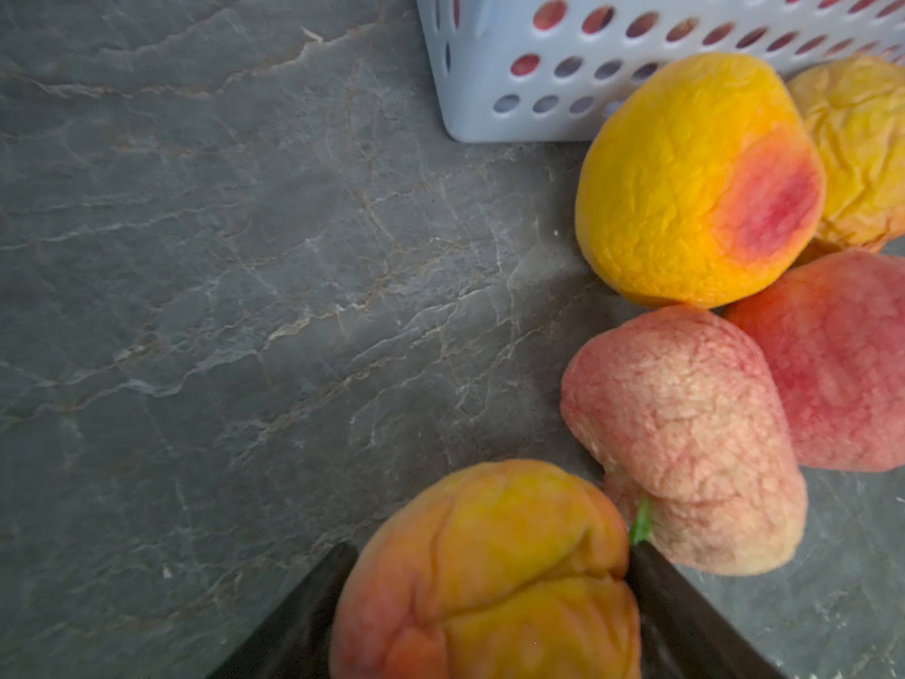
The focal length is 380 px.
Input: In a depth map where nearer surfaces are rendered brighter, which of the wrinkled pink peach at (879, 335) or the orange peach at (487, 588) would appear darker?
Output: The wrinkled pink peach
Input: Passing an item from the spot of the wrinkled pink peach at (879, 335) to the spot of the orange peach at (487, 588), which image direction does it move: left or right?
Output: Left
Input: If a scanner moves across this frame right to left, which of the wrinkled pink peach at (879, 335) or the orange peach at (487, 588) gets scanned earlier?
Output: The wrinkled pink peach
